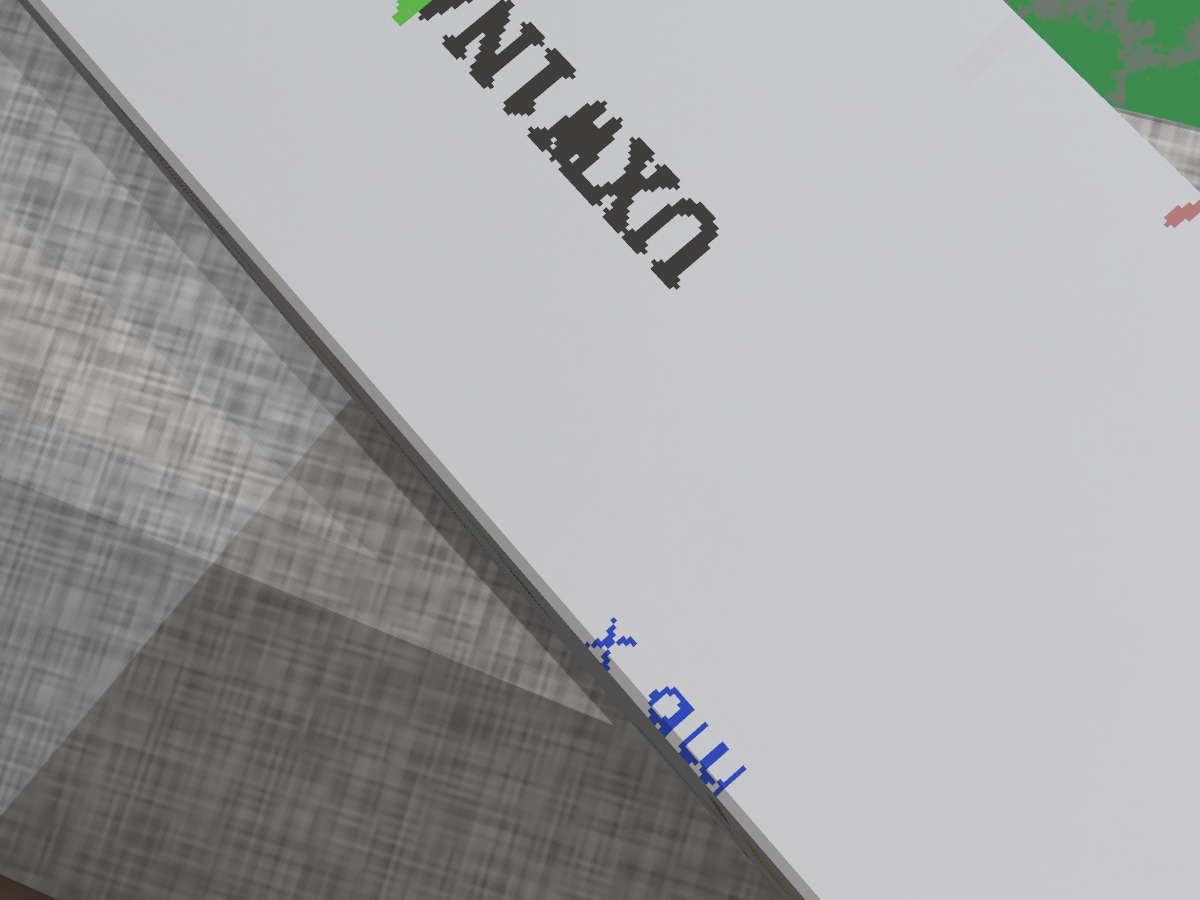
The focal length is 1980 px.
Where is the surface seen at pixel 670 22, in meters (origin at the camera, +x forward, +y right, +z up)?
(0.153, 0.005, 0.033)

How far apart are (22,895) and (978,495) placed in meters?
0.318

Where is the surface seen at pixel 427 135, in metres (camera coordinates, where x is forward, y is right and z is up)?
(0.153, -0.013, 0.024)

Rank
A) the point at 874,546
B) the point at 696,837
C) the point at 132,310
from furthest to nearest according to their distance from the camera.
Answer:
the point at 132,310 > the point at 696,837 > the point at 874,546

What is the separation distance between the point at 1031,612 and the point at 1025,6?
1044 mm

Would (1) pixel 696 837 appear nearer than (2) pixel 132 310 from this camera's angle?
Yes

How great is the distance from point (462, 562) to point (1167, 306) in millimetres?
300

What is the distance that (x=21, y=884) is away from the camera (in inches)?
16.76

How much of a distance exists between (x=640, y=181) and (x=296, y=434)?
30.2 cm

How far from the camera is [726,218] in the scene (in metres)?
0.150

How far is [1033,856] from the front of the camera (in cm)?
13.7

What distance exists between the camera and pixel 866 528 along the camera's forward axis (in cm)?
14.3

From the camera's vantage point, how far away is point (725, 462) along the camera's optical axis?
14.5 cm

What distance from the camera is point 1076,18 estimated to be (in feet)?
3.690

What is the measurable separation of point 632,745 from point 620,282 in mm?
284

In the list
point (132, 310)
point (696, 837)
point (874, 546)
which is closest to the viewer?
point (874, 546)

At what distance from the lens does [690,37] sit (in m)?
0.153

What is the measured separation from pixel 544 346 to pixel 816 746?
1.40 inches

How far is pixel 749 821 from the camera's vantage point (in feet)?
0.458

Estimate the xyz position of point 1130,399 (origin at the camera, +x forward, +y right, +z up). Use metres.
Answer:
(0.144, 0.038, 0.004)

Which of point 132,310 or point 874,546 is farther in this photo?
point 132,310

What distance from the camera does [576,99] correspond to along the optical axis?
0.153m
